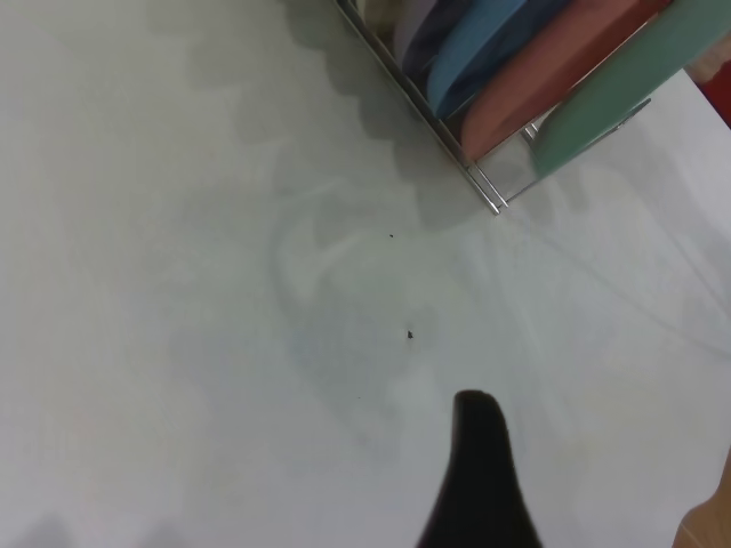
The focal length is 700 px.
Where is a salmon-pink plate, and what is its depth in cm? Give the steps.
Location: (548, 74)
Edges: (532, 38), (573, 84)
Apparent size = √((573 − 532)² + (84 − 38)²) = 62 px
True size ≈ 3.3 cm
Depth = focal length × true size / apparent size = 700 × 3.3 / 62 = 37.3 cm
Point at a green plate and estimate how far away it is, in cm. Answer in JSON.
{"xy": [617, 90], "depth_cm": 34.5}
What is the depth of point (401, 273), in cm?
44.9
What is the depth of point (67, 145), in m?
0.36
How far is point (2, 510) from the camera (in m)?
0.29
